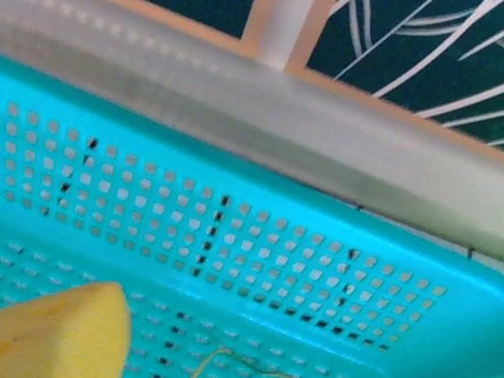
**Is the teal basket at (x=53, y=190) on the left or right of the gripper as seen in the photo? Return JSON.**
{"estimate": "left"}

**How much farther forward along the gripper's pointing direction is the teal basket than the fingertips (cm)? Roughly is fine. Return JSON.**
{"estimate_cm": 17}

